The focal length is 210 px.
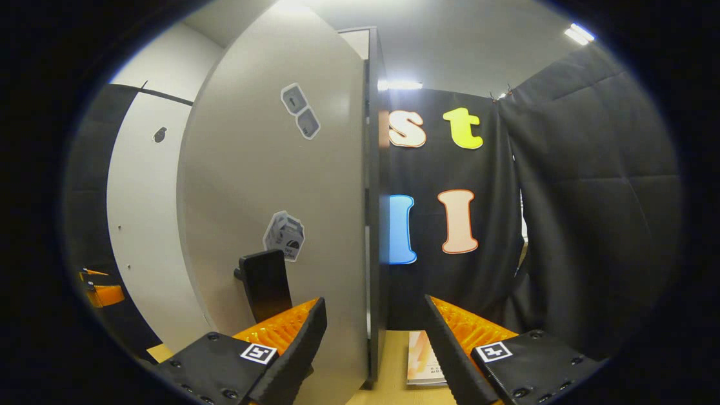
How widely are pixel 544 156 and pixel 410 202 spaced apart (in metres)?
0.603

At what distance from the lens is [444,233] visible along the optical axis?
811 mm

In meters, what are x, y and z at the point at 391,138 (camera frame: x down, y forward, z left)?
(-0.312, 0.838, -0.131)

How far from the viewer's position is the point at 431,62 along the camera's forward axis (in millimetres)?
929

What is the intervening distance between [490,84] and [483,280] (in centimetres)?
126.1

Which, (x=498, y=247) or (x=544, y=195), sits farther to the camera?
(x=498, y=247)

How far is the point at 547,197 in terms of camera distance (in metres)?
0.549

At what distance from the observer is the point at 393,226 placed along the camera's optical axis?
753mm

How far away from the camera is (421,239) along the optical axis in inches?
31.92

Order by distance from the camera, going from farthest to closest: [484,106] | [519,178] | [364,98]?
[484,106]
[519,178]
[364,98]

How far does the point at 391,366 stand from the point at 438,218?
70.5 cm

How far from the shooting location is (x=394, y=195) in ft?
2.579

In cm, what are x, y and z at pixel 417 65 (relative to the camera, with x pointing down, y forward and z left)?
(-94.1, 93.7, -32.3)

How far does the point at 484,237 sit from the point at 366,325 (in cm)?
74.3

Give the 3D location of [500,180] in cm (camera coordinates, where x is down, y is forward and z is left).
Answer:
(-12.7, 80.1, -66.1)

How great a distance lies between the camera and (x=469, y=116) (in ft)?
2.856

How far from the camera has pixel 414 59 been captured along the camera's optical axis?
940mm

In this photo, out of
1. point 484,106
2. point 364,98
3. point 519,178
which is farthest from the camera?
point 484,106

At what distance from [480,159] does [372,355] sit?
3.175ft

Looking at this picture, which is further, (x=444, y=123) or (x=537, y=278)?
(x=444, y=123)

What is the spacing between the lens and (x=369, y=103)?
29.5 centimetres

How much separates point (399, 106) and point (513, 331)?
54.03 inches
